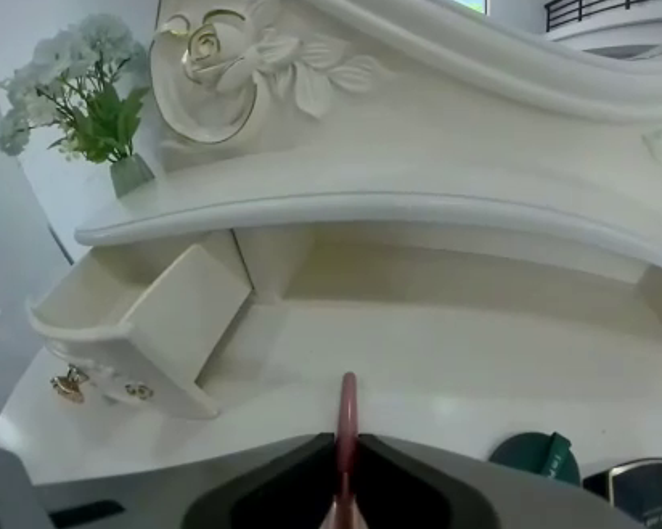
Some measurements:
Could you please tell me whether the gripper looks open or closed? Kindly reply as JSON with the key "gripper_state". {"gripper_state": "closed"}
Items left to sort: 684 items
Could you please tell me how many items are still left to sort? There are 684 items left to sort.
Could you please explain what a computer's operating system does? An operating system manages a computer's hardware and lets other programs run on it.
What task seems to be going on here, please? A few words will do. Possibly putting an item in a drawer
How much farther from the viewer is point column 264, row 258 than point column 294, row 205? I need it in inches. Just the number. 2.4
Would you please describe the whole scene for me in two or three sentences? The photo shows an ornate white piece of furniture with carved floral decoration and a small drawer pulled out on the left. A pot of pale flowers stands on the upper ledge, while a round dark green item and a dark item rest near the lower right. In the foreground, black gripper fingers hold a slim pinkish object.
